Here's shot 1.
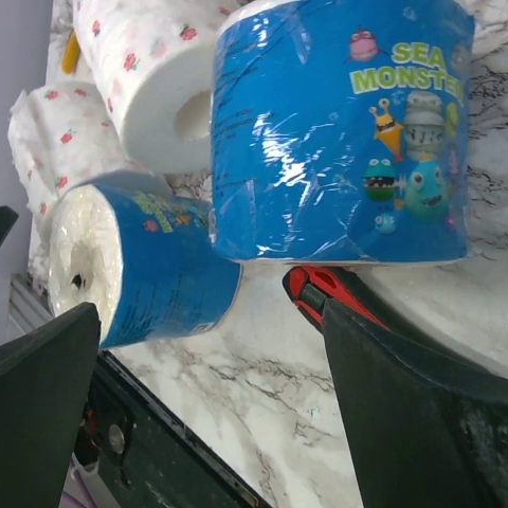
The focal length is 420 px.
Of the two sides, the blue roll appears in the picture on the right.
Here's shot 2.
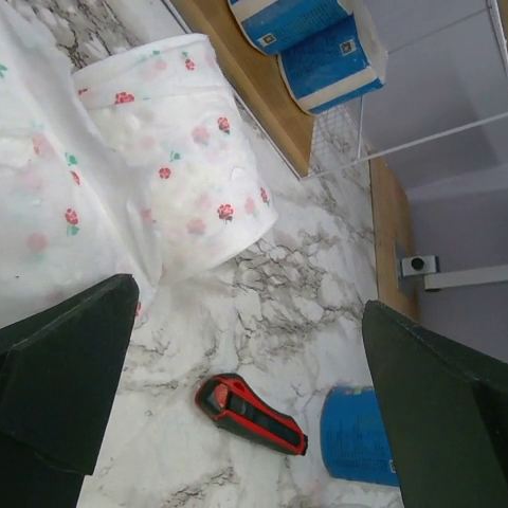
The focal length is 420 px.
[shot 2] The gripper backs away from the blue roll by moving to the left.
